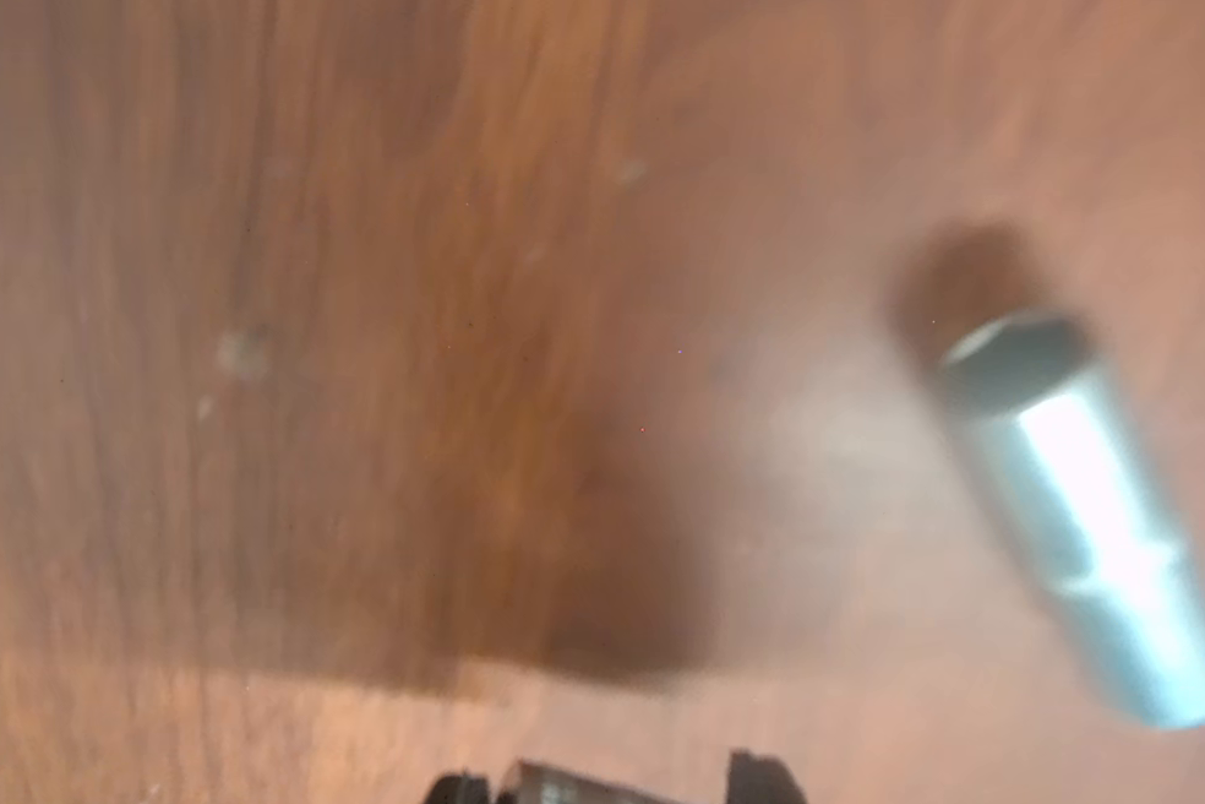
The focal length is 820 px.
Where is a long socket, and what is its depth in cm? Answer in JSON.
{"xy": [1085, 510], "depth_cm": 8.4}
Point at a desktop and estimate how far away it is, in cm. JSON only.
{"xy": [93, 79], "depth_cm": 8.0}
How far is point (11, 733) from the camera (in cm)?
11.2
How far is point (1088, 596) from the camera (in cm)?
8.8
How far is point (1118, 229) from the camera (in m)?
0.090
